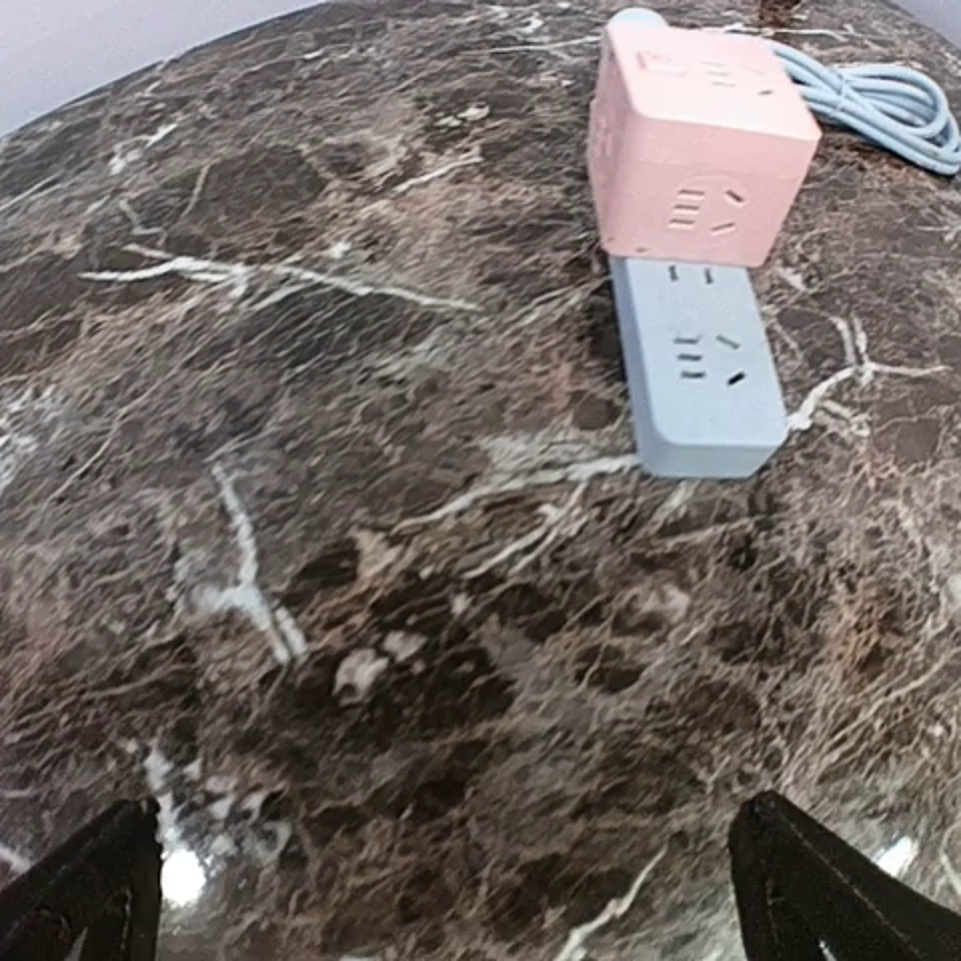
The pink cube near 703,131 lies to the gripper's right.
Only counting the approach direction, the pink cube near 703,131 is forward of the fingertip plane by 5 in.
